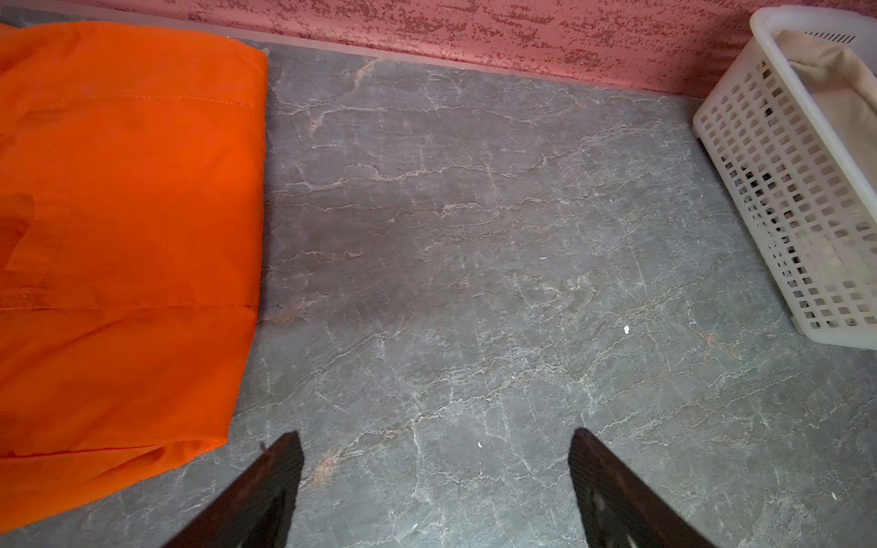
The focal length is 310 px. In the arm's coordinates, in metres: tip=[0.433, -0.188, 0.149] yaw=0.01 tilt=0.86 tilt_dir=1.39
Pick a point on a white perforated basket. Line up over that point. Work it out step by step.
White perforated basket: pixel (787, 176)
Where the gripper would land: (390, 421)
Error right in the image ≈ 0.378 m
Error up in the image ≈ 0.206 m
Image right, in the arm's axes = (cos(yaw), sin(yaw)) = (cos(0.01), sin(0.01)) = (1.000, 0.010)
Image up, in the arm's axes = (-sin(yaw), cos(yaw)) = (-0.010, 1.000)
Move = error right × image right + error up × image up = 0.378 × (1.000, 0.010) + 0.206 × (-0.010, 1.000) = (0.376, 0.210) m
Goal = tip + move = (0.433, -0.188) + (0.376, 0.210) = (0.809, 0.022) m
Length of the move = √(0.376² + 0.210²) = 0.431 m
Lined up before moving (within 0.02 m)? 0.431 ≥ 0.02, so no
